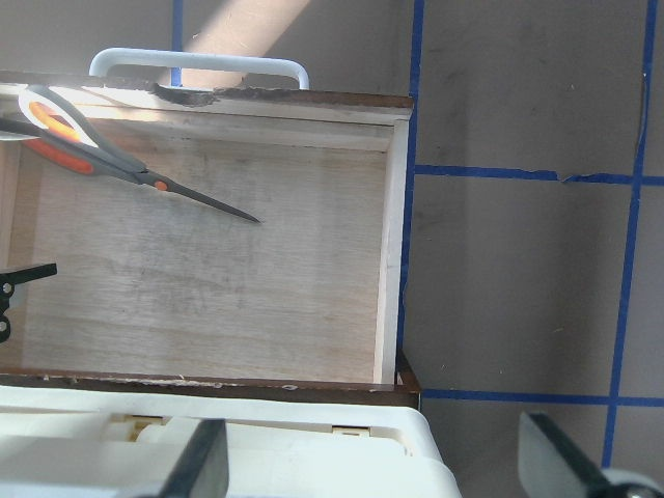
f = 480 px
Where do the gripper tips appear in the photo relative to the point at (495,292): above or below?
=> below
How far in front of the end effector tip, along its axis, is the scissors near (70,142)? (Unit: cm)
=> 20.3 cm
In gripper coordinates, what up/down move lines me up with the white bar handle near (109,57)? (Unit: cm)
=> 18.1 cm up
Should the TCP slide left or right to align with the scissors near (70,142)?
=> left
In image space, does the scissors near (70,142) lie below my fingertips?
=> no
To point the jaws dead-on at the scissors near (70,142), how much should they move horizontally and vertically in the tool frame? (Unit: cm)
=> 20.8 cm left; 11.7 cm up
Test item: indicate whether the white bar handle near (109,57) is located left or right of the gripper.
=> left
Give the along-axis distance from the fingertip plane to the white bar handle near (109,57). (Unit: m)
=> 0.217 m
